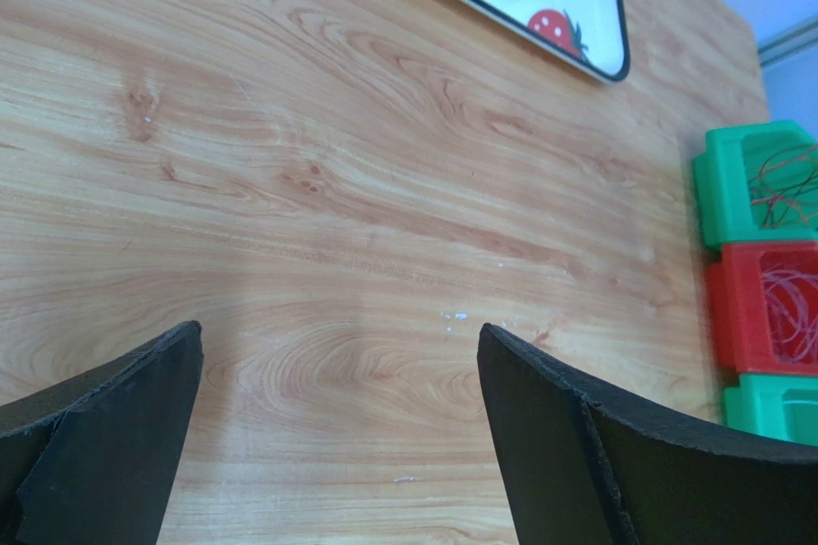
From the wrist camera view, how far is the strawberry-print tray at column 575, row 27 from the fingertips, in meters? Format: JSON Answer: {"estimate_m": 0.434}
